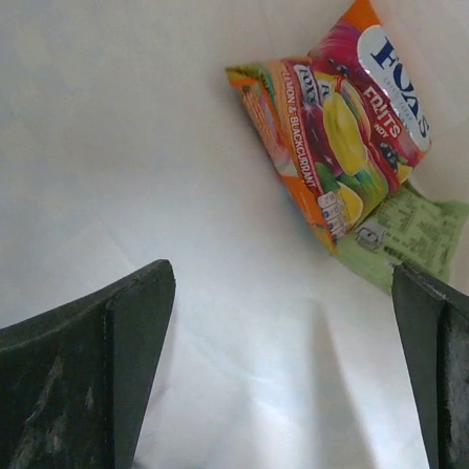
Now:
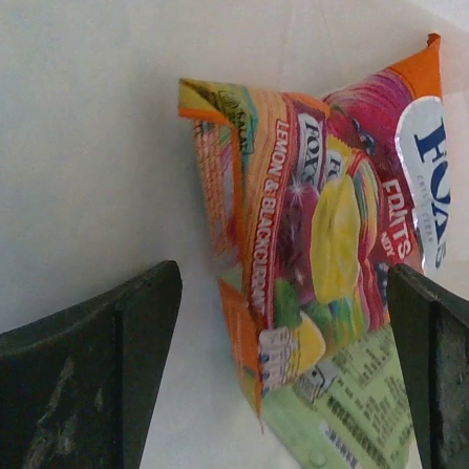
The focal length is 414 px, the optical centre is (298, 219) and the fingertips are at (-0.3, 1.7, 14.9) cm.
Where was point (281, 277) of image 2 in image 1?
[317, 161]
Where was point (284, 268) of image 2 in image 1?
[317, 156]
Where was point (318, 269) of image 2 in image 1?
[339, 153]
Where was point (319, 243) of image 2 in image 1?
[333, 137]
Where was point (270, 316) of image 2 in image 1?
[319, 186]
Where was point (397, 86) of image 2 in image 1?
[348, 29]
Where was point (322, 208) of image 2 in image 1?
[327, 115]
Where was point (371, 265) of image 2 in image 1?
[375, 145]
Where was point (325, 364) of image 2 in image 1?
[374, 225]
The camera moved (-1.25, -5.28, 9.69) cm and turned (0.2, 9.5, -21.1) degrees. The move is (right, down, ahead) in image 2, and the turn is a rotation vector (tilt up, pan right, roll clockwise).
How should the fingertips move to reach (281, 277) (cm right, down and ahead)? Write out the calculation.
Same point in image 1: (317, 161)
Lens distortion: small
Corrected for the turn = (317, 161) rotated by (-0.2, -9.5, 21.1) degrees = (269, 161)
Parallax in y = 161 - 277 = -116 px
Pixels from centre = 161 - 219 = -58 px
Depth = (focal length * move down - pixels from centre * move ahead) / parallax = (414 * (-5.28) - (-58) * 9.69) / (-116) = (-2185.92 - (-562.02)) / (-116) = -1623.9 / (-116) = 14.0 cm
Right of the camera = (x - centre x) * depth / focal length = (281 - 298) * 14.0 / 414 = -0.6 cm
Down from the camera = (y - centre y) * depth / focal length = (277 - 219) * 14.0 / 414 = 2.0 cm
From the fingertips = (right, down, depth) - fingertips = (-0.6, 2.0, 14.0) - (-0.3, 1.7, 14.9) = (-0.3, 0.3, -0.9) cm
If I closed now, would that point be between the fingertips? yes
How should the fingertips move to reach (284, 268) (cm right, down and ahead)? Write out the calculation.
Same point in image 1: (317, 156)
Lens distortion: small
Corrected for the turn = (317, 156) rotated by (-0.2, -9.5, 21.1) degrees = (271, 156)
Parallax in y = 156 - 268 = -112 px
Pixels from centre = 156 - 219 = -63 px
Depth = (focal length * move down - pixels from centre * move ahead) / parallax = (414 * (-5.28) - (-63) * 9.69) / (-112) = (-2185.92 - (-610.47)) / (-112) = -1575.45 / (-112) = 14.1 cm
Right of the camera = (x - centre x) * depth / focal length = (284 - 298) * 14.1 / 414 = -0.5 cm
Down from the camera = (y - centre y) * depth / focal length = (268 - 219) * 14.1 / 414 = 1.7 cm
From the fingertips = (right, down, depth) - fingertips = (-0.5, 1.7, 14.1) - (-0.3, 1.7, 14.9) = (-0.2, 0.0, -0.8) cm
If I closed now, would that point be between the fingertips? yes
